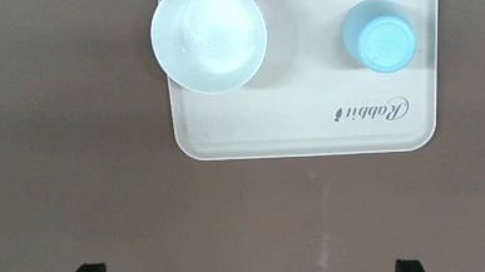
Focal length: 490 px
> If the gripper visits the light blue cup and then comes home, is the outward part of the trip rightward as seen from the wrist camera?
Yes.
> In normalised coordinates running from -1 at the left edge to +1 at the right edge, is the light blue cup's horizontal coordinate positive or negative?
Positive.
